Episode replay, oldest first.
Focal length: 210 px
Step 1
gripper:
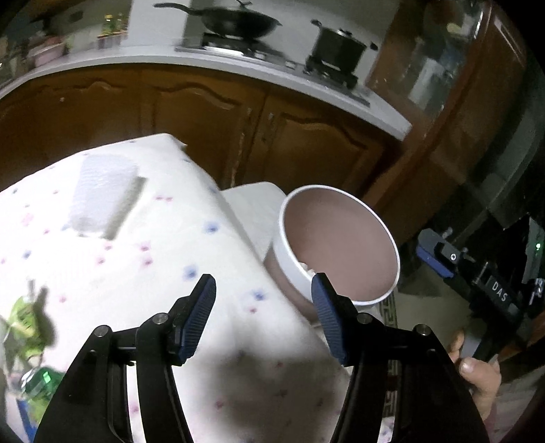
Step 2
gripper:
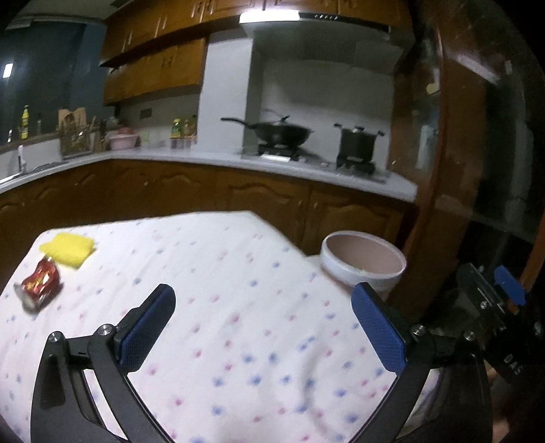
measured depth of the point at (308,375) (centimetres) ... 19.4
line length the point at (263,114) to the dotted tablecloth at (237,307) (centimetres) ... 137.6
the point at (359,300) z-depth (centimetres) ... 10.1
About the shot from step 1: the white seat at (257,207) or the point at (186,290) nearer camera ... point at (186,290)
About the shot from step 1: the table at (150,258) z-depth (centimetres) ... 20.1
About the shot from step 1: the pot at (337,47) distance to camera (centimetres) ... 59.6
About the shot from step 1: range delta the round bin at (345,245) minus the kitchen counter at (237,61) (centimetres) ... -13.3
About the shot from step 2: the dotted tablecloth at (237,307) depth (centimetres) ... 29.0
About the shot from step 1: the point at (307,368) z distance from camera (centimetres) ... 17.8
